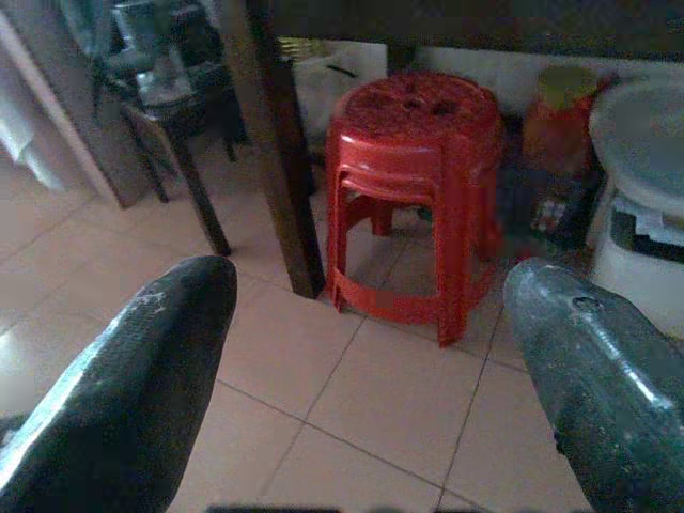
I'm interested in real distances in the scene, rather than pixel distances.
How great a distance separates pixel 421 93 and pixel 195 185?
21.75 inches

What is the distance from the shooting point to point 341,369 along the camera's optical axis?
89.3 centimetres

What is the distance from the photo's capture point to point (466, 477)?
739 mm

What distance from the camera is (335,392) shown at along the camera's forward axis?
2.825 ft

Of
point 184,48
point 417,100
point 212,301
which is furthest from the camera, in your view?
point 184,48

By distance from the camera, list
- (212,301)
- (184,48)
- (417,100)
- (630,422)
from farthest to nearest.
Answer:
1. (184,48)
2. (417,100)
3. (212,301)
4. (630,422)

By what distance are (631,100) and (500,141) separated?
431mm

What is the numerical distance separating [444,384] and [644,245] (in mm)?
439

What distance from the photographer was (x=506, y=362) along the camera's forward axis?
0.873 metres

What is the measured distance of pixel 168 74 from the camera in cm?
92.9

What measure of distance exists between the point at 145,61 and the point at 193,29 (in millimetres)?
152

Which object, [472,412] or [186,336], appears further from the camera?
[472,412]

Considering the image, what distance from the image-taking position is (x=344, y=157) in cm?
71.3

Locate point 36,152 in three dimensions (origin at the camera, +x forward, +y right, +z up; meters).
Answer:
(1.323, -0.935, 0.310)

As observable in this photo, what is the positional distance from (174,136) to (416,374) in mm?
701

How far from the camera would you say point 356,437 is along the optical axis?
80.1cm

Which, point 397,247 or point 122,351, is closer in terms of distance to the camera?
point 122,351

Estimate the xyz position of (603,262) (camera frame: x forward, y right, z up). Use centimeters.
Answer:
(84.4, 50.1, -1.5)

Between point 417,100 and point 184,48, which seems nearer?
point 417,100

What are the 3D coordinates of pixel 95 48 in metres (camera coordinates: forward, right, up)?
(0.922, -0.528, 0.436)

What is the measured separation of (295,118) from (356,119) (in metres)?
0.113

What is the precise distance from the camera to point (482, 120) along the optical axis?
2.248 feet

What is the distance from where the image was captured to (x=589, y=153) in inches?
36.70
